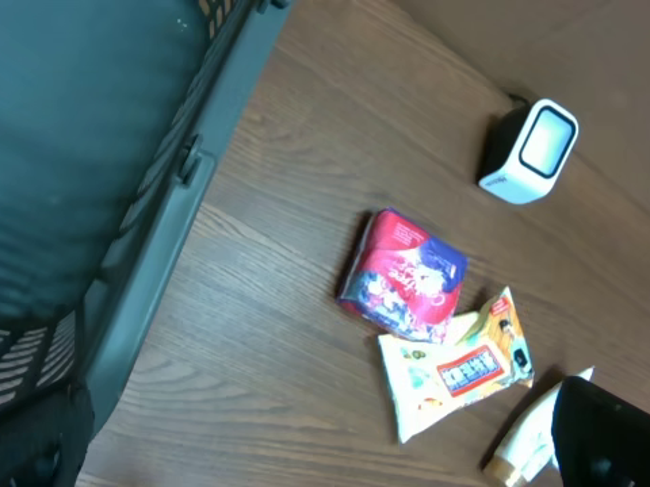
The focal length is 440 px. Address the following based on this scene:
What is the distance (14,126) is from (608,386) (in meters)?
0.871

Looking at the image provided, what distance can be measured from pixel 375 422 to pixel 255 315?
20.2cm

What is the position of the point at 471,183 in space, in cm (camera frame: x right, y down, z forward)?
(20.9, -8.6, 63.3)

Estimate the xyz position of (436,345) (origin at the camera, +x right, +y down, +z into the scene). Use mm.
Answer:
(139, 128, 551)

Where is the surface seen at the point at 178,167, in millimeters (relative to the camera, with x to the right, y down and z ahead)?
(-66, -34, 197)

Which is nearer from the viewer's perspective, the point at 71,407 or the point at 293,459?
the point at 71,407

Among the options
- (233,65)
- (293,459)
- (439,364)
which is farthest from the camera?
(439,364)

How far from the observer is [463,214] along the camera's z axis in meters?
0.621

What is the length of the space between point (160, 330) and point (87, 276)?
0.300 feet

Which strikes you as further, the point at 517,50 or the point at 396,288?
the point at 517,50

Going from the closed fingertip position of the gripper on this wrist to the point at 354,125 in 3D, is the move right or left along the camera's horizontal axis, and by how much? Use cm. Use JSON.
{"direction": "right", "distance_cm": 3.9}

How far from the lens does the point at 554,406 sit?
3.46 inches

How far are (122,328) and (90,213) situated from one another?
0.264m

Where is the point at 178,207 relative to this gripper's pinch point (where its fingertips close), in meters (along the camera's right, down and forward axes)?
(-0.061, -0.050, 0.095)

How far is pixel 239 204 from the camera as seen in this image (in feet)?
1.590

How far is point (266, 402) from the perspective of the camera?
1.570 ft

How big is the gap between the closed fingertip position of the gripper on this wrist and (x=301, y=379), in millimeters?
422

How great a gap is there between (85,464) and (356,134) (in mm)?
515

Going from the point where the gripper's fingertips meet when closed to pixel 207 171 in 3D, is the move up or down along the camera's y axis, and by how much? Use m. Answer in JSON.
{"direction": "up", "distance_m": 0.067}

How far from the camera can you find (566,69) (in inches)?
23.55

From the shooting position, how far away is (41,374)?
0.788ft

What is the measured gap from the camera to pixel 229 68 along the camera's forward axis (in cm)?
21.4

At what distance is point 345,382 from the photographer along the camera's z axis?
0.522m

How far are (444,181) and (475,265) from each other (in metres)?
0.126

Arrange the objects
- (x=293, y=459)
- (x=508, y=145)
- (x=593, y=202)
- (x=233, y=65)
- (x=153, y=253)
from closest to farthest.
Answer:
(x=153, y=253), (x=233, y=65), (x=293, y=459), (x=508, y=145), (x=593, y=202)

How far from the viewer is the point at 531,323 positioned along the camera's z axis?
0.659 meters

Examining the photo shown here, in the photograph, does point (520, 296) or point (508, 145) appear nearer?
point (508, 145)
